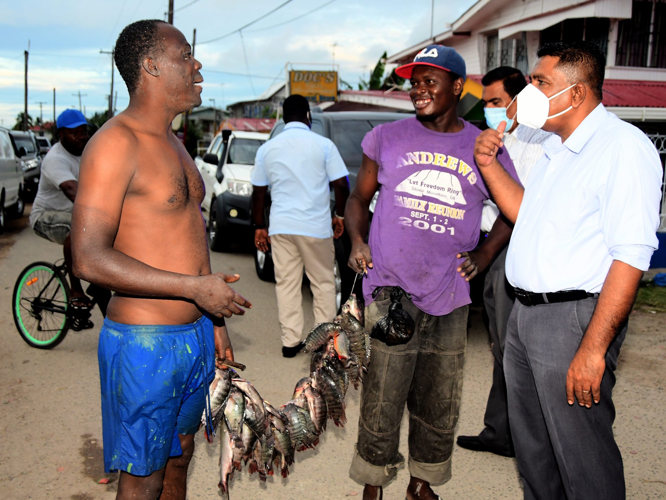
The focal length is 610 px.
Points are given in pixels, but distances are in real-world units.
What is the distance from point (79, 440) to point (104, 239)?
2.64 meters

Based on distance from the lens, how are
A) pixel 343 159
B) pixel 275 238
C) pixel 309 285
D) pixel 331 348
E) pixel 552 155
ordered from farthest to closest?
pixel 309 285
pixel 343 159
pixel 275 238
pixel 331 348
pixel 552 155

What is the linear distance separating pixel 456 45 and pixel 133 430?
786 inches

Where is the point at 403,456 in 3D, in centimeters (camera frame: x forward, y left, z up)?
(365, -42, -123)

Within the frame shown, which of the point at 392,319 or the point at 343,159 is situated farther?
the point at 343,159

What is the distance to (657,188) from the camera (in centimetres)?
225

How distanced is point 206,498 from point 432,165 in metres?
2.27

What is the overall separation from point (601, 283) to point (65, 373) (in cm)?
464

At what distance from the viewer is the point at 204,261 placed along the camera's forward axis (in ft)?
8.31

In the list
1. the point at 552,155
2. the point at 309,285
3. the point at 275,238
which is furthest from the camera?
the point at 309,285

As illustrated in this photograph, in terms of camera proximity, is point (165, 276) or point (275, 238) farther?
point (275, 238)

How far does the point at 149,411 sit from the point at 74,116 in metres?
4.27

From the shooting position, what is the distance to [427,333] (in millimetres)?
3234

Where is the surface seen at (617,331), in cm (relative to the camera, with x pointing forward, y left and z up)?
(227, -105, -30)

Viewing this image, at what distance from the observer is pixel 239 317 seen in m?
7.11

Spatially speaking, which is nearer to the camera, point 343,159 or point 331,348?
point 331,348

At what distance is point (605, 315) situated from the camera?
7.32 feet

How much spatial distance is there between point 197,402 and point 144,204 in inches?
34.0

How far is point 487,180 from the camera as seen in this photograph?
2927 mm

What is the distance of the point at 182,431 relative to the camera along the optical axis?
2.55 metres

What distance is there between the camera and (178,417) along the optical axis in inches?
99.0

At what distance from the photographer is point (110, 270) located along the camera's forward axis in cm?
209

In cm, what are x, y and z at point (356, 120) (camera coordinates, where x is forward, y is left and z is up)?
(741, -29, 157)
